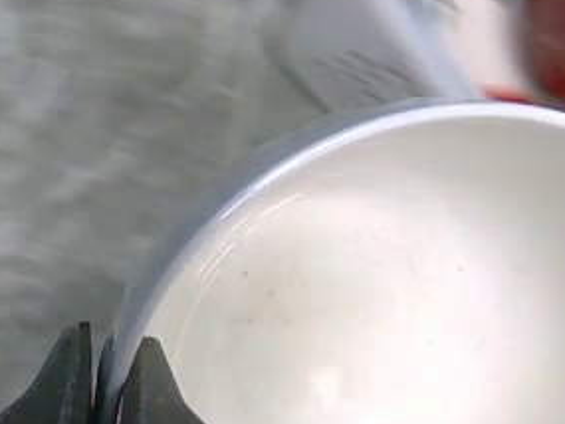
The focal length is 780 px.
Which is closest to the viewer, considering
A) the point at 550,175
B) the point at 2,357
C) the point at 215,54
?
the point at 550,175

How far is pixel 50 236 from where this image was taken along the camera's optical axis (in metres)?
0.296

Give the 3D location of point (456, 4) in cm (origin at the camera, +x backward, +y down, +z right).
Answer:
(-36.4, -9.0, 7.5)

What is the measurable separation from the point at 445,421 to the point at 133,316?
0.097 meters

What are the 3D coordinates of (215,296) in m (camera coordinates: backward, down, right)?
(-0.168, 0.018, -0.015)

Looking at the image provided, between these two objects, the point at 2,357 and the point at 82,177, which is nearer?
the point at 2,357

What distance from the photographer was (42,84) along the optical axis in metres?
0.301

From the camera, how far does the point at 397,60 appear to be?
1.068 feet

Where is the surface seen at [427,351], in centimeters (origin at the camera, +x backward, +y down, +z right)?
(-18.5, 3.2, 3.3)

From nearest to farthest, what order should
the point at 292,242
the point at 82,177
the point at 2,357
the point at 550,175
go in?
the point at 550,175 → the point at 292,242 → the point at 2,357 → the point at 82,177

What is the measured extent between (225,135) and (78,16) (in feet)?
0.277

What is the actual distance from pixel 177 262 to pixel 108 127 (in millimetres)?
215

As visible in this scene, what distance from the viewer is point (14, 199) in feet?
0.946

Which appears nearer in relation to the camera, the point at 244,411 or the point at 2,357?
the point at 244,411

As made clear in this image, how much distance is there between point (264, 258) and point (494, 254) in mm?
49

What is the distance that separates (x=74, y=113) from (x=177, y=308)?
174 millimetres

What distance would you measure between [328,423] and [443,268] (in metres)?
0.044

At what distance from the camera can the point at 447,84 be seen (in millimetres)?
301

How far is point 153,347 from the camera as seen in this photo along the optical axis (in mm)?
129

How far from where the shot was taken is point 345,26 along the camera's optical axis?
0.348 m

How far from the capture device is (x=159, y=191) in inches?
13.05

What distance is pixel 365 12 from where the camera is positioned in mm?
331

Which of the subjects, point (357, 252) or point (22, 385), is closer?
point (357, 252)
